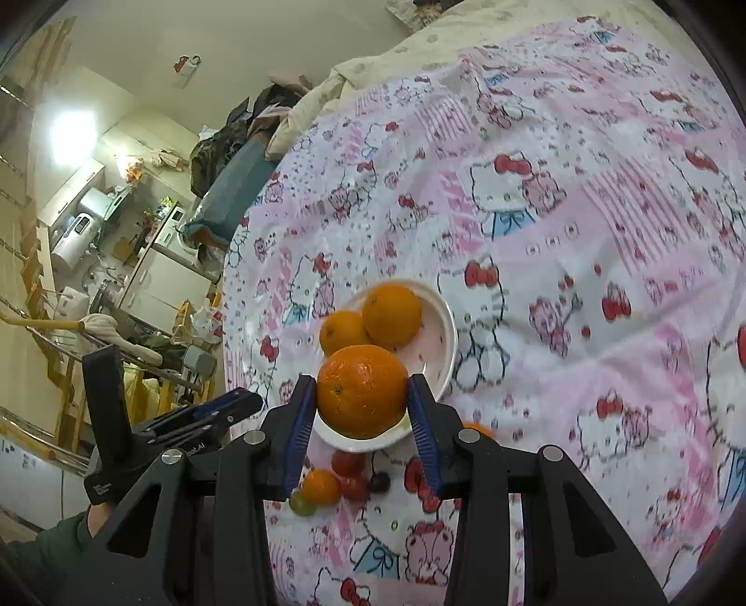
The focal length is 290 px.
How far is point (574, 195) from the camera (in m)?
0.20
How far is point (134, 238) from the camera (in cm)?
229.7
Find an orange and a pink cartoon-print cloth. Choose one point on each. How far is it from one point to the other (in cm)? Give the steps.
Orange: pixel (361, 383), depth: about 11.1 cm
Pink cartoon-print cloth: pixel (558, 179), depth: about 22.5 cm
Gap across the image: about 26.3 cm
Depth gap = 22.5 - 11.1 = 11.4 cm
Straight-line distance = sqrt(gap across the image^2 + depth gap^2) = sqrt(26.3^2 + 11.4^2) = 28.7 cm
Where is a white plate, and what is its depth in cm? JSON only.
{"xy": [431, 352], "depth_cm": 28.2}
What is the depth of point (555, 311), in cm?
20.4
